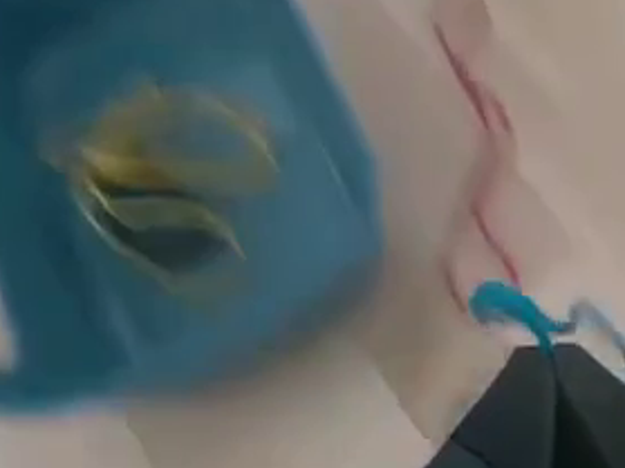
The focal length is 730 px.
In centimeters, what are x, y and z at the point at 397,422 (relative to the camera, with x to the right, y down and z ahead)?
(3.3, 7.2, 27.5)

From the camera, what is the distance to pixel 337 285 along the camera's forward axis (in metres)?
0.295

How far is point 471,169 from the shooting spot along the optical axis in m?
0.301

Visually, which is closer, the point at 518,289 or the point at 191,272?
the point at 518,289

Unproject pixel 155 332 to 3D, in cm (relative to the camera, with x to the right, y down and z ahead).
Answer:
(-6.1, 4.0, 30.9)

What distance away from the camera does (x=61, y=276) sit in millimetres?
317

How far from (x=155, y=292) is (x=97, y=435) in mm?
60

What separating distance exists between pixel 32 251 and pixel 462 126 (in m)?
0.178

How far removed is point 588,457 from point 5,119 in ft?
1.056

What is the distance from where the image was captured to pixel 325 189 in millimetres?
309

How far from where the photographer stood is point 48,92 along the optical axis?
0.361 metres

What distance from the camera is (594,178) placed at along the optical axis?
0.934 ft

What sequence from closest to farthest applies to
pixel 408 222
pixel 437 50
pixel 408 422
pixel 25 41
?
1. pixel 408 422
2. pixel 408 222
3. pixel 437 50
4. pixel 25 41

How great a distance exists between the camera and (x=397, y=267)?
295 millimetres

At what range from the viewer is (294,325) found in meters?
0.295

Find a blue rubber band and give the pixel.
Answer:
(538, 321)

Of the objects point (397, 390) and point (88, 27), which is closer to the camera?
point (397, 390)

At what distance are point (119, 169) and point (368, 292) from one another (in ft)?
0.354
